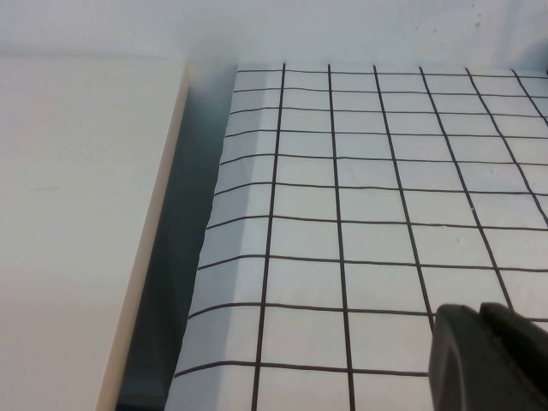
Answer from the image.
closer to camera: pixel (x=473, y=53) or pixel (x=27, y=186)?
Pixel (x=27, y=186).
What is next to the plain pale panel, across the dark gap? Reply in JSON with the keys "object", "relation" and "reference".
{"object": "surface with a grid pattern", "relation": "next to", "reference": "plain pale panel"}
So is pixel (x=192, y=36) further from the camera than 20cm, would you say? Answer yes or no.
Yes.
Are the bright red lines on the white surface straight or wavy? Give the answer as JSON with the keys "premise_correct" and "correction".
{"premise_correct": false, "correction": "The lines on the white surface are black, not bright red. Most look fairly straight, with some bending near the left edge."}
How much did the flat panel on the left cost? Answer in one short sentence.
I can't tell its price from the photo.
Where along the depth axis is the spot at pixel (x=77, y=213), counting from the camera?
39.4cm.
